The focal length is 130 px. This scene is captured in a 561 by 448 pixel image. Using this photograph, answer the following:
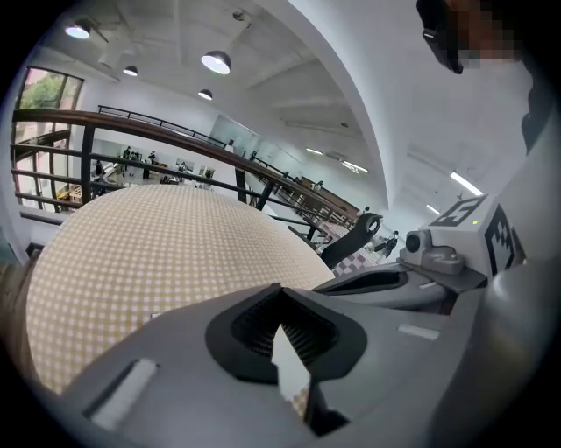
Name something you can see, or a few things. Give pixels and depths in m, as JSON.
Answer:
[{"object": "dark railing", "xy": [176, 141], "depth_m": 0.579}]

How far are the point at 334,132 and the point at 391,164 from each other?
3.03m

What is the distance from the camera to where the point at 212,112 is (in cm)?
492.7

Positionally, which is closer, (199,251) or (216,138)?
(199,251)

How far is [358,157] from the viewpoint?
5.06 meters

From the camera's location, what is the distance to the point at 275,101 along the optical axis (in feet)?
15.70

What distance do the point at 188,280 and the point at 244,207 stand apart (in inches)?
21.26

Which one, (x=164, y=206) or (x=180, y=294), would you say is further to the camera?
(x=164, y=206)

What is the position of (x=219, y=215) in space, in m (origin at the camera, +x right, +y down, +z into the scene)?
(-0.273, -0.026, 0.560)

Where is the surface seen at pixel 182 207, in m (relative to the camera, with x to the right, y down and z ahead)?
(-0.401, -0.056, 0.468)

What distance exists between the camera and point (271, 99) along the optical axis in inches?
184.83

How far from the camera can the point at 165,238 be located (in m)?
0.31

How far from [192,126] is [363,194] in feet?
28.93

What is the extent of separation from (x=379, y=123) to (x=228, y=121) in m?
7.02

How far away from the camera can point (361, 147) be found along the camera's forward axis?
4218 millimetres

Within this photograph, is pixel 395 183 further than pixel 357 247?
Yes

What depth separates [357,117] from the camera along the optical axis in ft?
4.47

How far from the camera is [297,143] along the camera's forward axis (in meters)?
6.86
